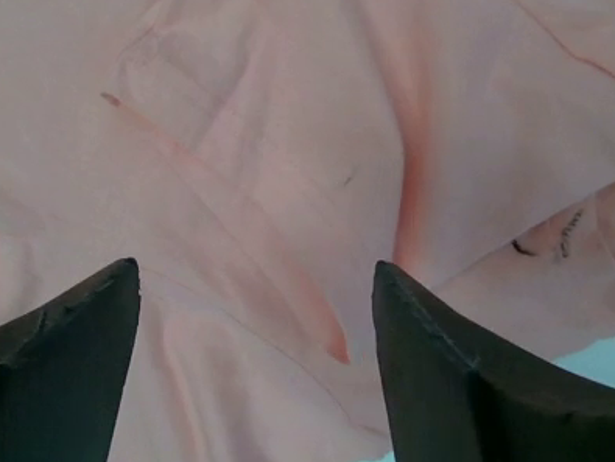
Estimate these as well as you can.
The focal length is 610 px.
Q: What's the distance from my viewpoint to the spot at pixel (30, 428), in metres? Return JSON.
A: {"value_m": 0.086}
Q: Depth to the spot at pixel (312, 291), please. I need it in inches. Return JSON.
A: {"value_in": 11.0}
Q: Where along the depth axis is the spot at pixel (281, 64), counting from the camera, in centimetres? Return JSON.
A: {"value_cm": 25.0}
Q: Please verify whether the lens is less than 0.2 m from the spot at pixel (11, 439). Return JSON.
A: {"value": true}
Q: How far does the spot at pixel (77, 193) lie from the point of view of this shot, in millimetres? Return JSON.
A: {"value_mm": 266}
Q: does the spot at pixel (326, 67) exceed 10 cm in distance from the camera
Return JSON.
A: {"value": true}
